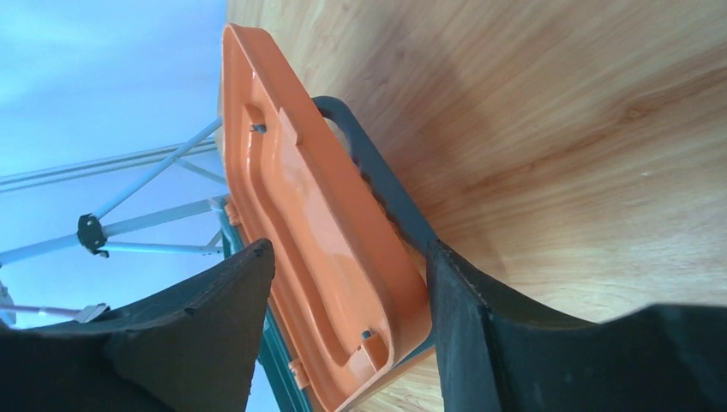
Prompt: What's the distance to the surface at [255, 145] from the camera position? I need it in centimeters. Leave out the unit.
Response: 28.4

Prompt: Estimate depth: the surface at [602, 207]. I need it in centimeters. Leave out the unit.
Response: 17.3

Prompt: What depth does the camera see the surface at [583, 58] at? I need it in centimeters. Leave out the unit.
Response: 16.3

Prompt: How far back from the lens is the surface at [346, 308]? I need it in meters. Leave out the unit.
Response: 0.234

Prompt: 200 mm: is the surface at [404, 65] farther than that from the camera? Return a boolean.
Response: true

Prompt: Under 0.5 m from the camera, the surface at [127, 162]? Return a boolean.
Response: false

